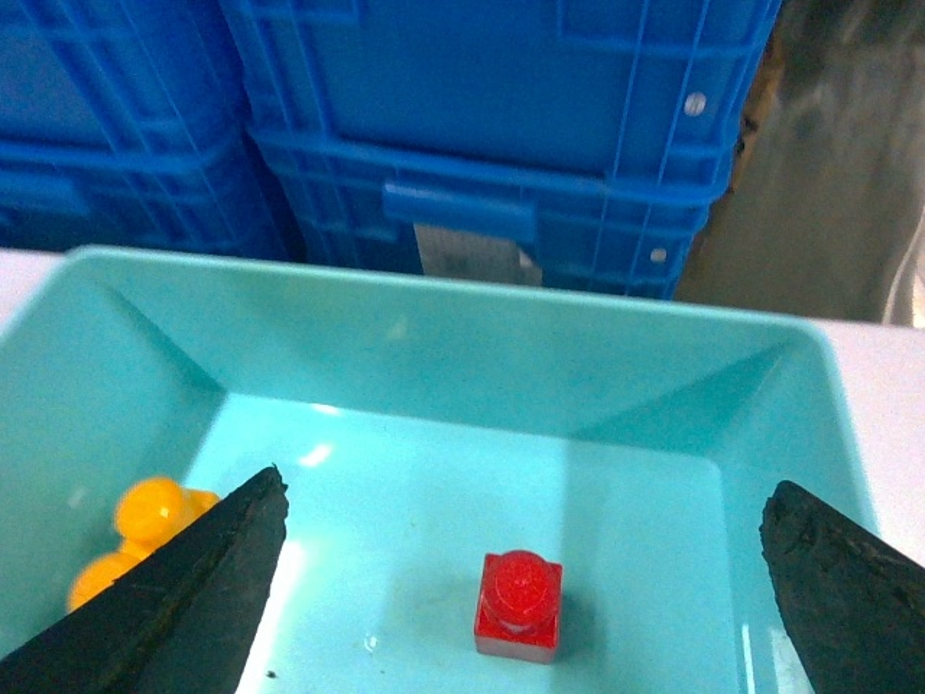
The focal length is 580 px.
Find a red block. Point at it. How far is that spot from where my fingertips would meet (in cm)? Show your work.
Where the fingertips would meet: pixel (522, 491), depth ≈ 10.1 cm
Red block: pixel (519, 605), depth ≈ 20.9 cm
Ahead = object depth - fingertip depth = 20.9 - 10.1 = 10.8 cm
Right of the fingertips ≈ 0.9 cm
Down from the fingertips ≈ 6.6 cm
Distance = √(ahead² + right² + down²) = √(10.8² + 0.9² + 6.6²) = 12.7 cm
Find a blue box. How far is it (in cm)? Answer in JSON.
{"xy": [506, 101], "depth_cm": 33.7}
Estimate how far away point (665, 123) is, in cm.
32.3
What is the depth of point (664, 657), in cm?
24.7
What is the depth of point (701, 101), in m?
0.31
